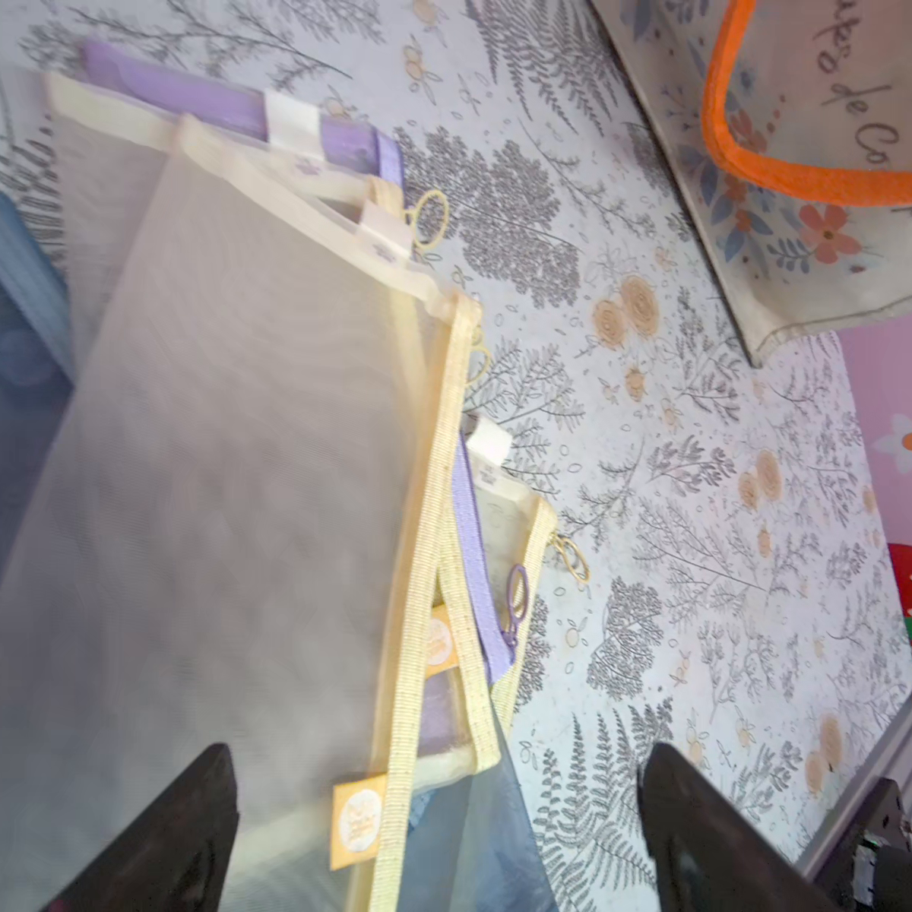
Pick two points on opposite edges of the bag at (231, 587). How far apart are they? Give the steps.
Actual size ≈ 12.4 cm
Endpoints: (29, 509), (425, 662)
Size in the image = √((425 − 29)² + (662 − 509)²) = 425 px
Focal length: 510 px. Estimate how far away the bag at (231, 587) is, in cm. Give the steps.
Distance = focal length × actual size ÷ size in the image = 510 × 12.4 ÷ 425 = 14.9 cm
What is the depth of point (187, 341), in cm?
17.2
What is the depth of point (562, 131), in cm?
31.5
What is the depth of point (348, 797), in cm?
16.7
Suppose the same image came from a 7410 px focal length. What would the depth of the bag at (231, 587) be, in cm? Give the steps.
Distance = focal length × actual size ÷ size in the image = 7410 × 12.4 ÷ 425 = 216.2 cm
